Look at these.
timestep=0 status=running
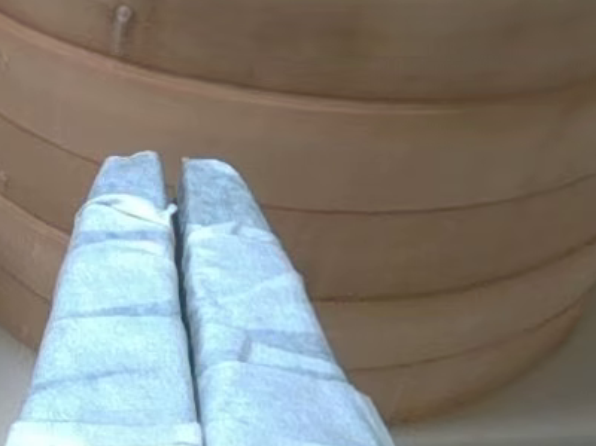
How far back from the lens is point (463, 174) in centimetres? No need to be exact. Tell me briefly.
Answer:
Maybe 26 cm.
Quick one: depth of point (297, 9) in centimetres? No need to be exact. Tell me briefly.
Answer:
That's 22 cm.
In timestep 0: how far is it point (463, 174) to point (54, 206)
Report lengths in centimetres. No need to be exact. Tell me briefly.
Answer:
~11 cm
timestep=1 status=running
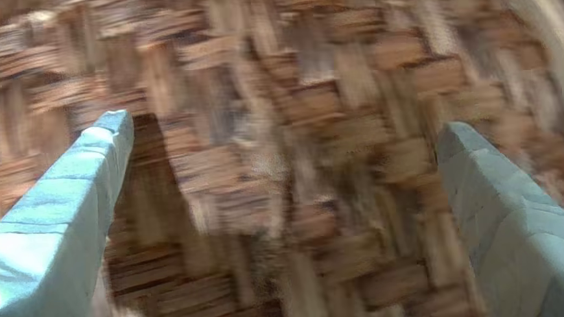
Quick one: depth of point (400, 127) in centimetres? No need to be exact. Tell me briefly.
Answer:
15 cm.
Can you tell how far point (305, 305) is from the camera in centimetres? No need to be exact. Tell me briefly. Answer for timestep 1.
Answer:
Roughly 14 cm from the viewpoint.
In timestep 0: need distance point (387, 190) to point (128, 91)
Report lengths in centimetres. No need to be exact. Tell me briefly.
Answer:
It's about 7 cm.
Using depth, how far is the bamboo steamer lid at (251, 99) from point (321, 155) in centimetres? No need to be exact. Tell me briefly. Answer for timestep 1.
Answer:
Approximately 3 cm.
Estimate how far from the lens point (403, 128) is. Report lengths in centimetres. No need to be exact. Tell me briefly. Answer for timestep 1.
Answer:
It's 15 cm away.
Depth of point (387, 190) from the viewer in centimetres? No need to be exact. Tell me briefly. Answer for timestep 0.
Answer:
It's about 26 cm away.
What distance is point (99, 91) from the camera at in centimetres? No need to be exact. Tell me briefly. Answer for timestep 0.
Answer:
It's 24 cm away.
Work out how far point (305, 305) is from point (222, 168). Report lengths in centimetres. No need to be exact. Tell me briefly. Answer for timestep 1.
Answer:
5 cm
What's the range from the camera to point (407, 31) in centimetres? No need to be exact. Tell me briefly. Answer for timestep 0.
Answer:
About 23 cm.
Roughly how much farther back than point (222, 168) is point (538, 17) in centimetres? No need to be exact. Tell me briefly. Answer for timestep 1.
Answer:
3 cm farther.
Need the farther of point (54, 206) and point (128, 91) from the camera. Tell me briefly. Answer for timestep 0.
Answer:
point (54, 206)
